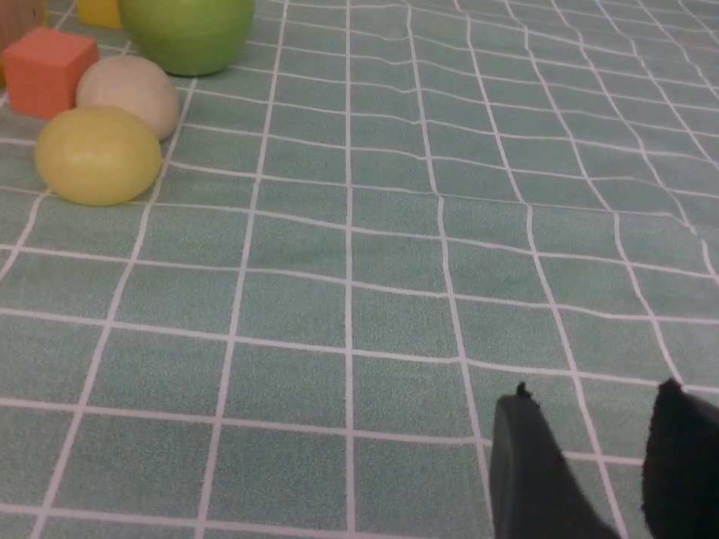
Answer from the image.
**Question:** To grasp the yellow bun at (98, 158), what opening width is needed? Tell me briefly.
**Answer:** It's about 55 mm across.

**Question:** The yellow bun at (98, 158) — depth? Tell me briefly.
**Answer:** Estimated at 299 mm.

